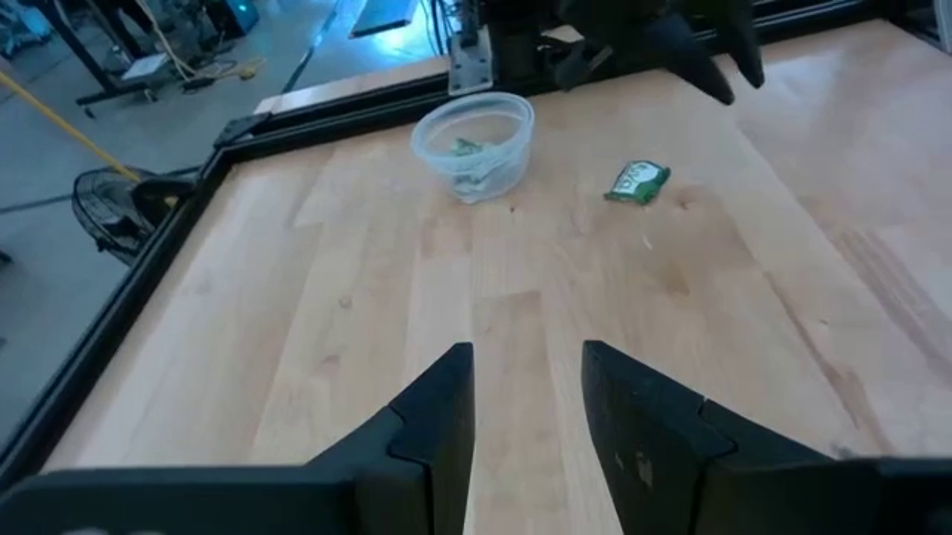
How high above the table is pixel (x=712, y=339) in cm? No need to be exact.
0 cm
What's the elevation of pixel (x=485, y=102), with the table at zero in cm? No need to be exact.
5 cm
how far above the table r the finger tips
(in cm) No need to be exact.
16 cm
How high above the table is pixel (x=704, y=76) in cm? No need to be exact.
8 cm
